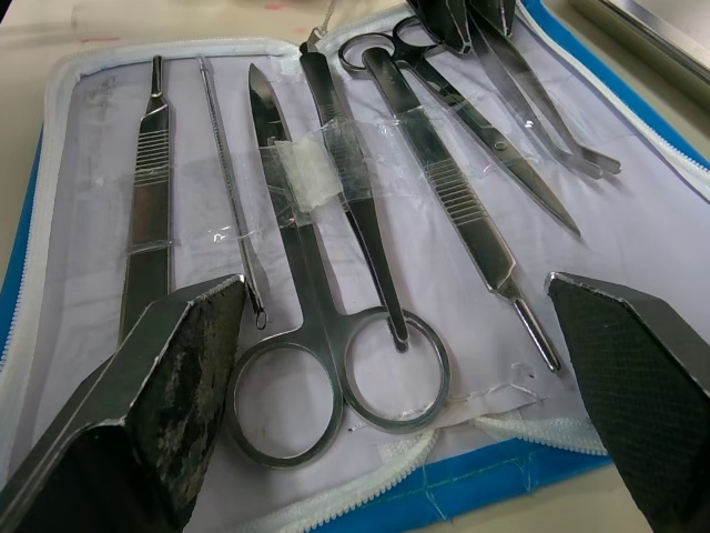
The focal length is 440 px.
**Compute the depth of the point at (53, 379) in camera coordinates.**
approximately 8.8 centimeters

**Tell me if the scalpel handle located at (151, 189) is beyond 6 centimeters from the camera. Return a boolean.**
true

**The point at (285, 429) is how far from the camera?**
approximately 8.7 centimeters

**Let me know the depth of the point at (279, 342).**
approximately 9.5 centimeters

**Please determine how far apart the point at (53, 379) and the scalpel handle located at (151, 189) are.**
approximately 5.5 centimeters

